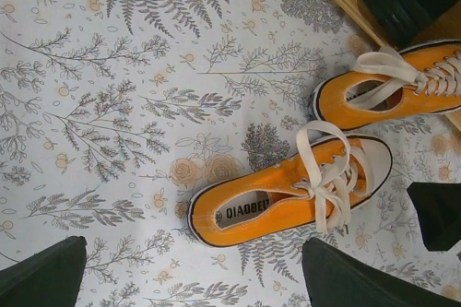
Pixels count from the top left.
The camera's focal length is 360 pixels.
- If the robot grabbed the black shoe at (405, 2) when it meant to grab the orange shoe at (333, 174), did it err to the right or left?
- right
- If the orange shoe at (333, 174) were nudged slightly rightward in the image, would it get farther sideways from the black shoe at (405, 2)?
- no
